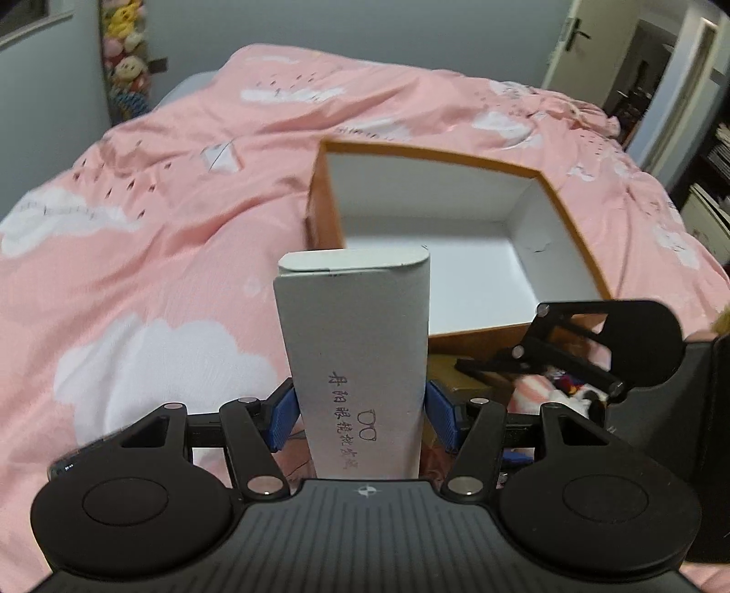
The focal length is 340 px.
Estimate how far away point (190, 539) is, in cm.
4.1
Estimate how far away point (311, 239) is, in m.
0.347
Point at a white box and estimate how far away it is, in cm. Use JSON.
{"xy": [353, 309], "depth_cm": 10.5}
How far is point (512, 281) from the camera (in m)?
0.435
